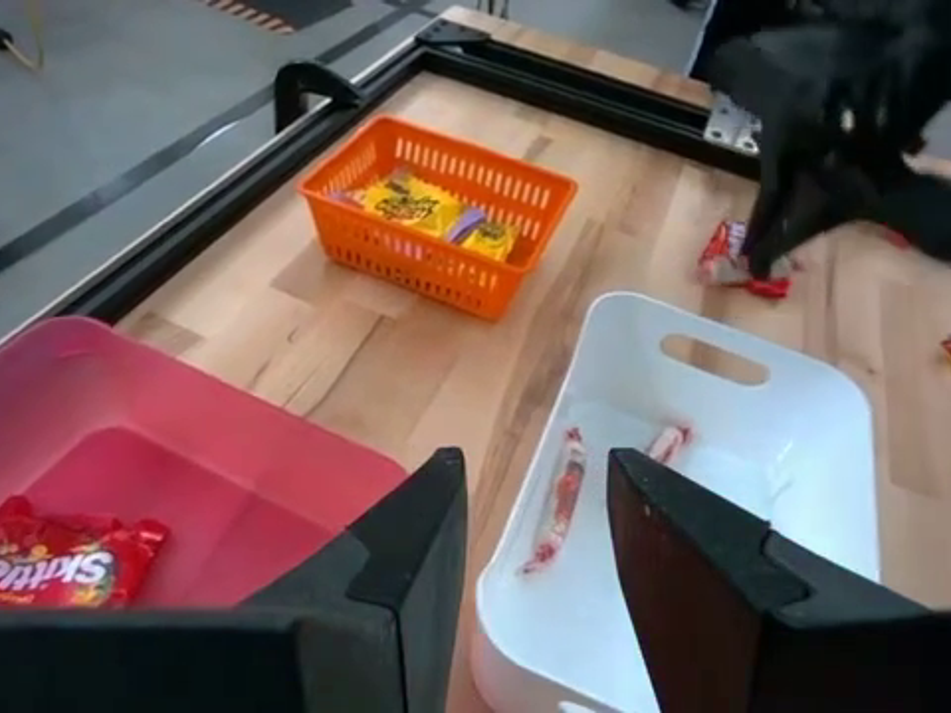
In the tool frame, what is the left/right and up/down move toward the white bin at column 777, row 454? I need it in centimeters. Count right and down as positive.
15.0, 11.0

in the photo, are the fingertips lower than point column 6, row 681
no

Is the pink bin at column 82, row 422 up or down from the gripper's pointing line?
down

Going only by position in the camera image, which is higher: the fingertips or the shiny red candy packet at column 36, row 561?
the fingertips

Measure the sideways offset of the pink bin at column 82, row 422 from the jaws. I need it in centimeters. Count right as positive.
-20.6

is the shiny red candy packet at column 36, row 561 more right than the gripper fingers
no

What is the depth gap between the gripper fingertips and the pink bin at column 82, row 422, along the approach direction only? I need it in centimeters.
18.5

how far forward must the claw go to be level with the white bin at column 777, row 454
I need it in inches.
8.4

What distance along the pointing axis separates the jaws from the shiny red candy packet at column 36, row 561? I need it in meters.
0.120

